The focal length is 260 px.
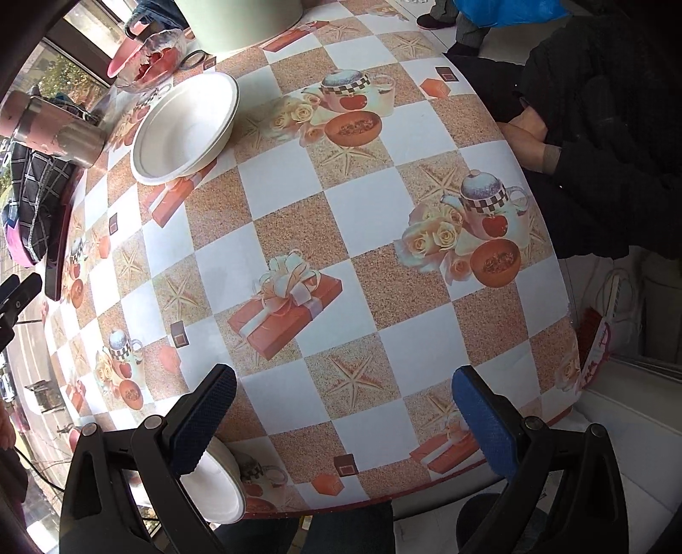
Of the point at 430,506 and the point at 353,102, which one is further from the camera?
the point at 430,506

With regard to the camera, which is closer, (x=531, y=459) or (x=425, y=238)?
(x=531, y=459)

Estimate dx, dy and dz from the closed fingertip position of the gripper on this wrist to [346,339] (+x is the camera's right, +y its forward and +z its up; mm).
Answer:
(1, 80, -2)

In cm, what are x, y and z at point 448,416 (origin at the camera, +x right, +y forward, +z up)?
(9.3, 20.2, -11.1)

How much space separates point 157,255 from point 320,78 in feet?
0.815

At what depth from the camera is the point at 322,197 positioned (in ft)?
0.679

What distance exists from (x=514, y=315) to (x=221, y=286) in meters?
0.259

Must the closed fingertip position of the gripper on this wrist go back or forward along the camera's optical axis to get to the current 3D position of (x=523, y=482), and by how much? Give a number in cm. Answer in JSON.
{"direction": "back", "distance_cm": 9.1}

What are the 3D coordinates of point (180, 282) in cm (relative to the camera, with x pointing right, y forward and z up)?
(-15.8, 21.9, 0.9)

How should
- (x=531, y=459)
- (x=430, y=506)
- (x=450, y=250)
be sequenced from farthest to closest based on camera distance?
1. (x=430, y=506)
2. (x=450, y=250)
3. (x=531, y=459)

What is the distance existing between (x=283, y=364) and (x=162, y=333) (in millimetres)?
138

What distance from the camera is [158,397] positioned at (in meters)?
0.226

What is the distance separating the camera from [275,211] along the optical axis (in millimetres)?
210

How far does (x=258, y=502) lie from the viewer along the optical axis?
218mm

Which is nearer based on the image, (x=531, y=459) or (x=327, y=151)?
(x=531, y=459)

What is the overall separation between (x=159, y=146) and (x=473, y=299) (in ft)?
1.135

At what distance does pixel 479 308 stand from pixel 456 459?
148 mm

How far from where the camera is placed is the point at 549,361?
19.0 cm

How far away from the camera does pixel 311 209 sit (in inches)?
8.18

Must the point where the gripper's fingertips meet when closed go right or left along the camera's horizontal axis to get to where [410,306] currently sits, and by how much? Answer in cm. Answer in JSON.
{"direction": "right", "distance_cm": 5.2}

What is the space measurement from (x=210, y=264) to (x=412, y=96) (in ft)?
0.818

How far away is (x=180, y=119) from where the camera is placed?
8.00 inches

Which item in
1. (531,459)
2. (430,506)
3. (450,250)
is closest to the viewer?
(531,459)

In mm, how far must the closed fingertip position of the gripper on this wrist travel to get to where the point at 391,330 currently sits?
86

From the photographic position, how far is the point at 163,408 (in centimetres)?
22.6

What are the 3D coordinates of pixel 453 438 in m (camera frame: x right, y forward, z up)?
(0.101, 0.199, -0.136)

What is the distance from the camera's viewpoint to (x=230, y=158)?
213 mm
